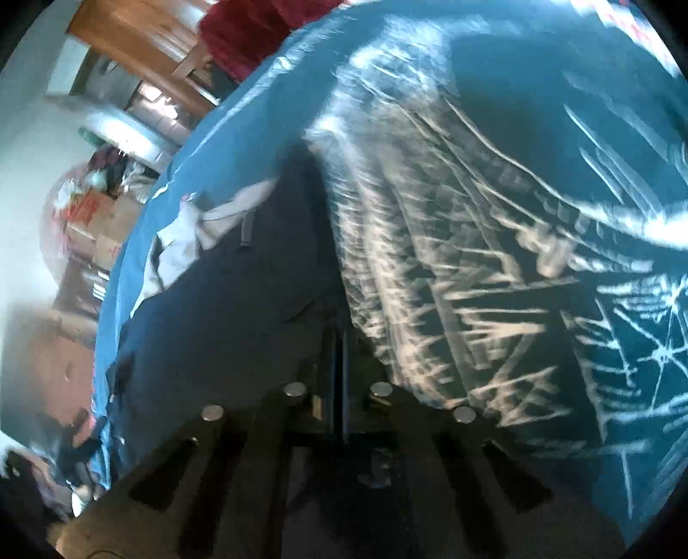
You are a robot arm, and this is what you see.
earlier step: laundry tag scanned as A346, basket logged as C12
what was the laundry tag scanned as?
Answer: A346
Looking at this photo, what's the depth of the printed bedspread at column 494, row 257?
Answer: 9.1 centimeters
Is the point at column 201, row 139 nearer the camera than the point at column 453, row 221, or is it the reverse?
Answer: The point at column 453, row 221
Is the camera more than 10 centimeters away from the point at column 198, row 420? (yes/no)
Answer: No
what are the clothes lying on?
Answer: a blue bedspread with white patterns
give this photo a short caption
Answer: robot gripper over dark clothing
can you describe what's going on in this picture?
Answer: a dark gripper reaches in from the bottom over a dark piece of cloth lying on a patterned cover. there's a lighter grey cloth tucked behind the dark one and something deep red near the top. the left side shows a cluttered part of the room with boxes and wooden furniture.
